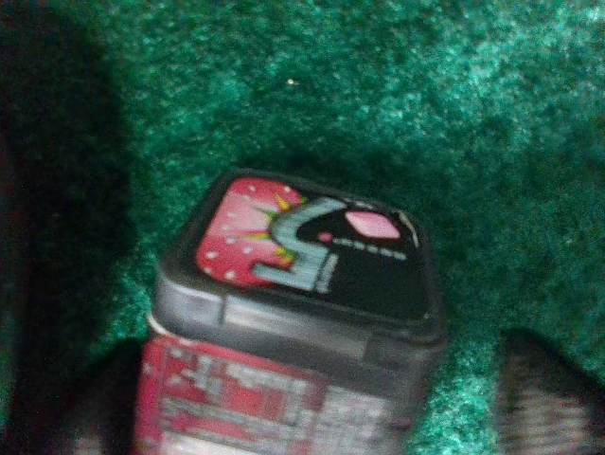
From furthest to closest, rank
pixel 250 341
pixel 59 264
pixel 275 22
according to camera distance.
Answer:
pixel 59 264 → pixel 275 22 → pixel 250 341

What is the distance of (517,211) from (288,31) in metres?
0.06

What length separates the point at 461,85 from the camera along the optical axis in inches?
4.14

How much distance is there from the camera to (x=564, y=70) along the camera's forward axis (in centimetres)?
10.4

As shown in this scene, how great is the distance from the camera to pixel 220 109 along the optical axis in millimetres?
107

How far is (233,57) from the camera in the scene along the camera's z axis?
0.339ft

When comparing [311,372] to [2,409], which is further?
[2,409]

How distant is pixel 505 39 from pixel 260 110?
0.04 meters

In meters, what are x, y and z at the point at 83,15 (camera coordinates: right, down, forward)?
(-0.038, -0.037, 0.101)

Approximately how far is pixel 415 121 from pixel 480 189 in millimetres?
20

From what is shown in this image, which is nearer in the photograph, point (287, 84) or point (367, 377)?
point (367, 377)

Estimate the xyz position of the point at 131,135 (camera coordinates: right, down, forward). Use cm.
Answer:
(-3.2, -1.7, 11.0)

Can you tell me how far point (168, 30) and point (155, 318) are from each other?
2.06 inches

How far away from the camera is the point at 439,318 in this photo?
0.267 ft

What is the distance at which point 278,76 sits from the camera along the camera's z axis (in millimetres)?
105

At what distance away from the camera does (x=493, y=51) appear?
102 millimetres

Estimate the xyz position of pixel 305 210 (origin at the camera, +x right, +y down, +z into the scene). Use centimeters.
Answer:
(0.0, -0.3, 9.9)

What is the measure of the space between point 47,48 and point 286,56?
42 millimetres

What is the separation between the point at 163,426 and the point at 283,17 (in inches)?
2.73

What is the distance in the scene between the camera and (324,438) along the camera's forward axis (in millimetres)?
83

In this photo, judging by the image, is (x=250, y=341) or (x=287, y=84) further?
(x=287, y=84)

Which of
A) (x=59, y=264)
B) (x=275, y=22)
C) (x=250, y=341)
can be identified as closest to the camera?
(x=250, y=341)

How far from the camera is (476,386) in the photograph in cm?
13.8
